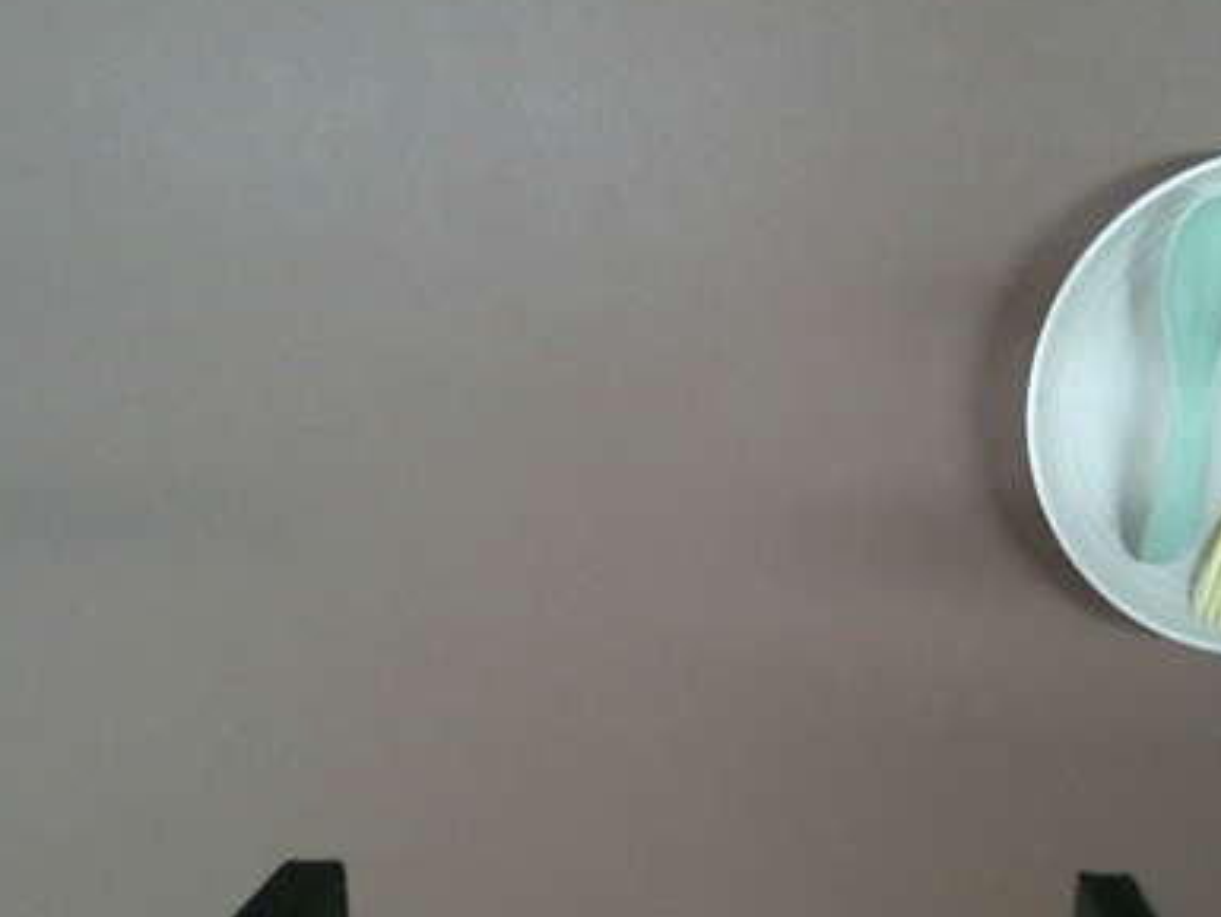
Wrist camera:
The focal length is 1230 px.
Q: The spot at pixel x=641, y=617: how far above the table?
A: 0.0 inches
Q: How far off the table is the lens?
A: 19.4 inches
